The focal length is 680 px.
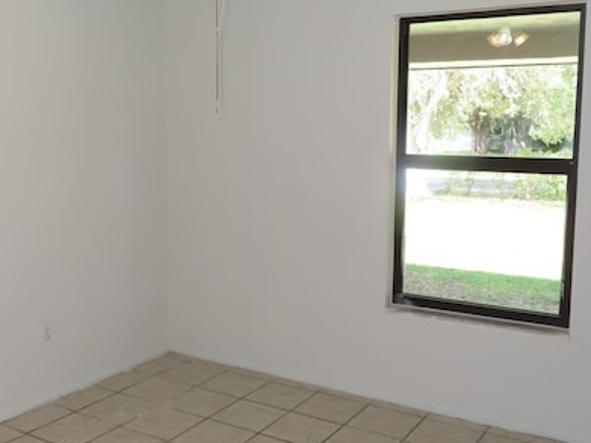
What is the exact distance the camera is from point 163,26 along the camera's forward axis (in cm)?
409

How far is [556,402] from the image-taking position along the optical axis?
324 centimetres

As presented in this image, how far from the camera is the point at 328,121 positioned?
144 inches

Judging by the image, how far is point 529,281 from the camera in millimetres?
3387

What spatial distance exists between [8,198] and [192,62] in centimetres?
139

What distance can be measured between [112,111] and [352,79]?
53.2 inches

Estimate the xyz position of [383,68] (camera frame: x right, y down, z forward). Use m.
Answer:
(0.45, -0.78, 3.48)

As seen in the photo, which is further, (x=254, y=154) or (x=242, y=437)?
(x=254, y=154)

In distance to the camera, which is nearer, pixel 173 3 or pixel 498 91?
pixel 498 91

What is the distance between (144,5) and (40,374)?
2148 millimetres

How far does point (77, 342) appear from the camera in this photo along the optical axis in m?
3.69

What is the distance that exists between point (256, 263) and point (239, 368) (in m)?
0.65

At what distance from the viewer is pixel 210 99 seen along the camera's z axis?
401cm

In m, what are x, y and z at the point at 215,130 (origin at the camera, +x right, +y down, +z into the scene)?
(-0.48, -0.54, 4.01)

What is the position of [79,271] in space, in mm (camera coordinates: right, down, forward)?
(-1176, 271, 3662)

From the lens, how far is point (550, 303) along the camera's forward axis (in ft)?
11.0

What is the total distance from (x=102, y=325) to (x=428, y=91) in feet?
7.25

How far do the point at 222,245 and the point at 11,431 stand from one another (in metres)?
1.52

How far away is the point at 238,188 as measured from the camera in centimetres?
398

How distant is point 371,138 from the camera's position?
354 centimetres

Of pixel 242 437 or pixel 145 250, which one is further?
pixel 145 250
